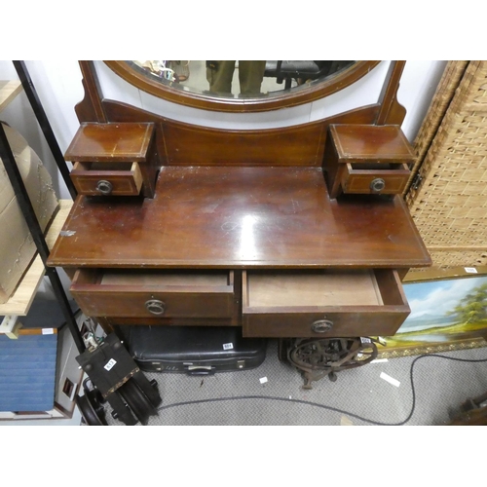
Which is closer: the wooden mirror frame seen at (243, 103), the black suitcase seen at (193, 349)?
The wooden mirror frame sits closer.
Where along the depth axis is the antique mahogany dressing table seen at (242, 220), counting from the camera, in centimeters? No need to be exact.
About 134 centimeters from the camera.
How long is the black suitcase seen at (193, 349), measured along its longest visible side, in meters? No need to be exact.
Roughly 0.51 meters.
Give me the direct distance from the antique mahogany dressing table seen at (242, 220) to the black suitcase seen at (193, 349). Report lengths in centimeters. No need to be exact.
Roughly 58 centimeters.
